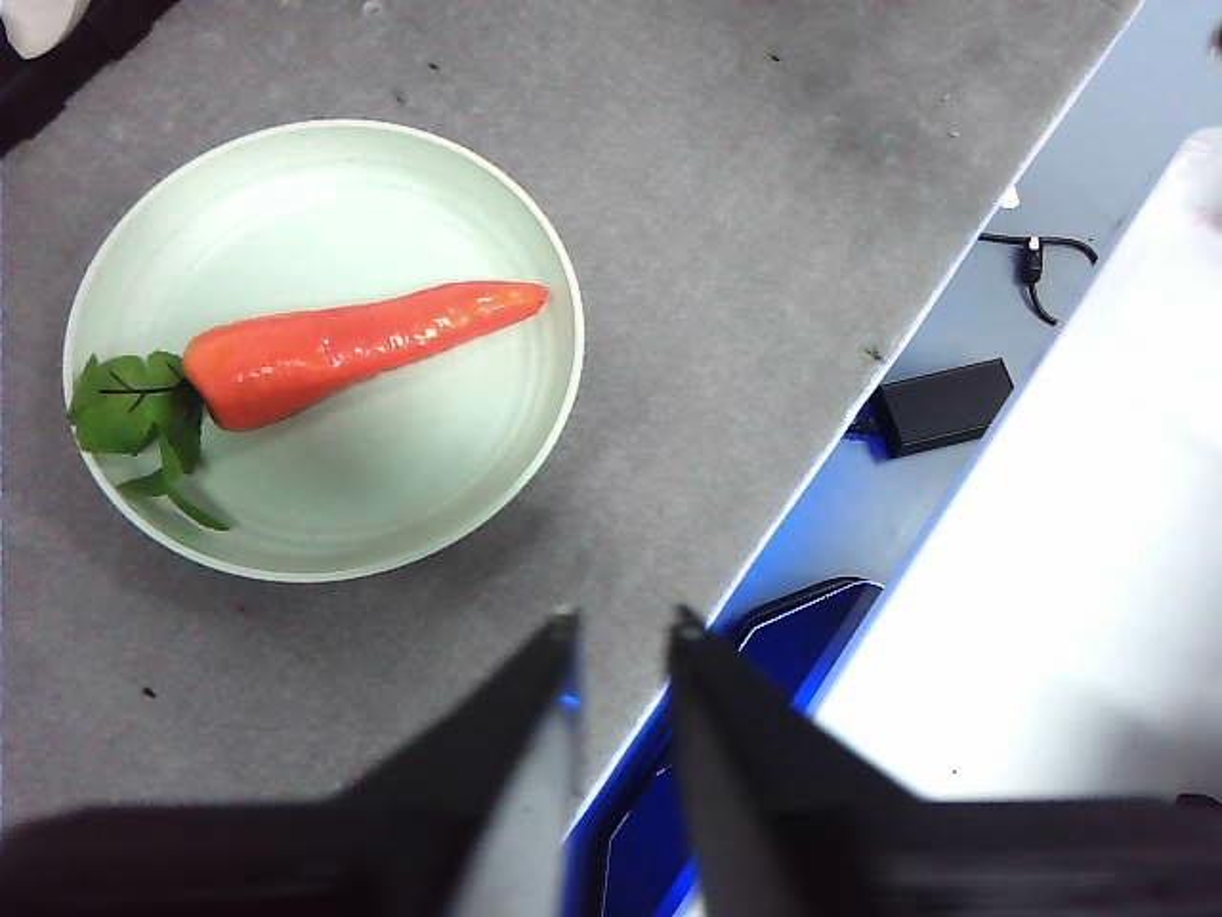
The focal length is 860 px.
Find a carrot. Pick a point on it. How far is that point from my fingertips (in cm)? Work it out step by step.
Where the fingertips would meet: pixel (624, 634), depth: about 13.3 cm
Carrot: pixel (260, 367), depth: about 32.3 cm
Forward = object depth - fingertip depth = 32.3 - 13.3 = 19.0 cm
Right of the fingertips: about -13.5 cm
Down from the fingertips: about -6.1 cm
Straight-line distance = sqrt(forward^2 + right^2 + down^2) = sqrt(19.0^2 + (-13.5)^2 + (-6.1)^2) = 24.1 cm
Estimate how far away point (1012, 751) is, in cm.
31.9
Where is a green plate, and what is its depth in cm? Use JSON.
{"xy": [312, 214], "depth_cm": 37.7}
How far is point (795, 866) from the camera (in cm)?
6.8
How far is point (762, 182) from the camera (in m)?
0.401
